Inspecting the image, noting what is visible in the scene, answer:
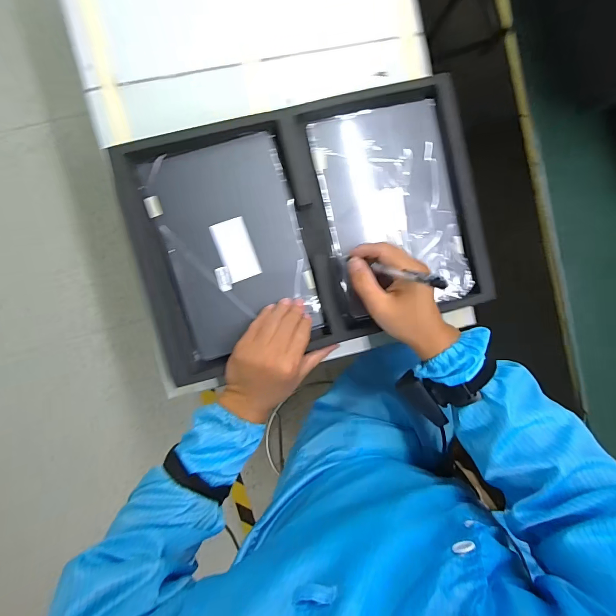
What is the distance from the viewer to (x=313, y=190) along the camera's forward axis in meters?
0.45

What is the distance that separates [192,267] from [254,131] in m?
0.19

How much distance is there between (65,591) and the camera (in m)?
0.29

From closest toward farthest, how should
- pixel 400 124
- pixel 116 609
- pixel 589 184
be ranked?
pixel 116 609 → pixel 589 184 → pixel 400 124

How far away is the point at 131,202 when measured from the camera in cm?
41.6

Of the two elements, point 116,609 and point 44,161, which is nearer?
point 116,609

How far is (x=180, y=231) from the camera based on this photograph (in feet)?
1.43

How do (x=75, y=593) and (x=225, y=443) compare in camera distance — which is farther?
(x=225, y=443)

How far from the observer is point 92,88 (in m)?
0.43

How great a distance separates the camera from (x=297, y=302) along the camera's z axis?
0.45 m

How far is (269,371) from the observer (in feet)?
1.31

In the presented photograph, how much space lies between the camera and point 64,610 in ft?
0.90

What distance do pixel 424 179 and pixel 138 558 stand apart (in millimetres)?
524

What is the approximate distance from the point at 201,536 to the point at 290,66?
0.57 m

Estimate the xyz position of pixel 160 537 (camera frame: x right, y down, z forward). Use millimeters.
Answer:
(-146, 227, 348)

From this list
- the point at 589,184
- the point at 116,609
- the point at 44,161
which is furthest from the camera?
the point at 44,161

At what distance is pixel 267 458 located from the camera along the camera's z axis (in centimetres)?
107.7

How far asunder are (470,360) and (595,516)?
16.8cm

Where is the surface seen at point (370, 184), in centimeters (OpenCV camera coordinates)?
(8.4, -16.6, 47.2)

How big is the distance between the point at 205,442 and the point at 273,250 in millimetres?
243

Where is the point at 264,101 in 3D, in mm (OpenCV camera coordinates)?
(-58, -272, 462)

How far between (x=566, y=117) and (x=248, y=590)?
1.769 ft
